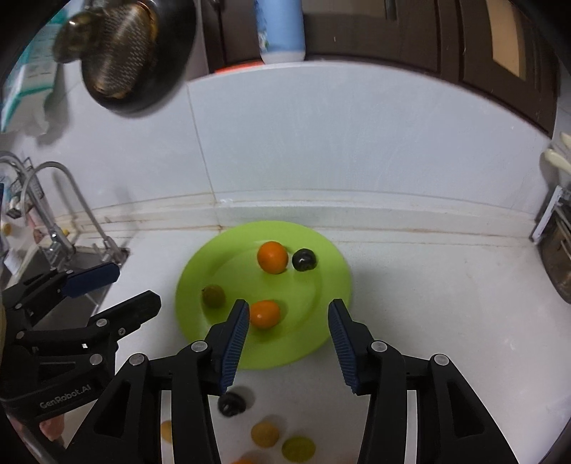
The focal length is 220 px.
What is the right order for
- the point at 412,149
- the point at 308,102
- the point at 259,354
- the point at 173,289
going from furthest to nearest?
the point at 173,289, the point at 412,149, the point at 308,102, the point at 259,354

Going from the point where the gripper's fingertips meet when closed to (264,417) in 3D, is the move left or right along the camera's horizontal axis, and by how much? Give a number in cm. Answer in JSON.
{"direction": "left", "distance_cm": 2.4}

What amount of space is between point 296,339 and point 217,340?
143 mm

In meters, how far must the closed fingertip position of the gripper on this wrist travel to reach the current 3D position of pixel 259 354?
0.10

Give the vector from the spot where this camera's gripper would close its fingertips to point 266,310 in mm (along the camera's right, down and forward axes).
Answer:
(-24, 30, 87)

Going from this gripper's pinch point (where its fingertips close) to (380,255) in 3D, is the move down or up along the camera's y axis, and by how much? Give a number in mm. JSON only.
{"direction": "up", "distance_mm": 22}

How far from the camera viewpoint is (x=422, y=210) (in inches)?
11.81

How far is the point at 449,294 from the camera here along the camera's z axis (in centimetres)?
23.6

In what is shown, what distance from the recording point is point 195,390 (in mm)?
53

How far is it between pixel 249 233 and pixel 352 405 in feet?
0.87

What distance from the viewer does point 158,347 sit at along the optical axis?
215 millimetres

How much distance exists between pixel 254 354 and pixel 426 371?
173 millimetres

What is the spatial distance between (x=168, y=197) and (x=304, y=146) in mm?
255

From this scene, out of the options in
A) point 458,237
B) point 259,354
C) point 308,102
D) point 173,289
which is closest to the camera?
point 259,354

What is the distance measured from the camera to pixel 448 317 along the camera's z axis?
0.699ft

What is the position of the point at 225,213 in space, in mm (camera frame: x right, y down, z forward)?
(-104, -51, 347)

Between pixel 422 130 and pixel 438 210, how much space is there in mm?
138

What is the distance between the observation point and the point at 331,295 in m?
0.24

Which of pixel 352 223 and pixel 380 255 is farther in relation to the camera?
pixel 352 223

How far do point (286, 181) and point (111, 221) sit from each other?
0.41 meters

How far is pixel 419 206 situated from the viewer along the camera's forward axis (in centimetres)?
30.4

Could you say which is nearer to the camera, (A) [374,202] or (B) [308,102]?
(B) [308,102]

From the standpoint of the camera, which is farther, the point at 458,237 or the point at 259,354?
the point at 458,237

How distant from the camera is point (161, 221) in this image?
1.215 feet

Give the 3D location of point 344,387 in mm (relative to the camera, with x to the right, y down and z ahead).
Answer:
(55, 140, 179)

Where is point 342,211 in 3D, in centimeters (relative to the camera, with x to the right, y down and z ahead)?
(8.0, -5.1, 32.1)

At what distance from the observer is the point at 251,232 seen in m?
0.33
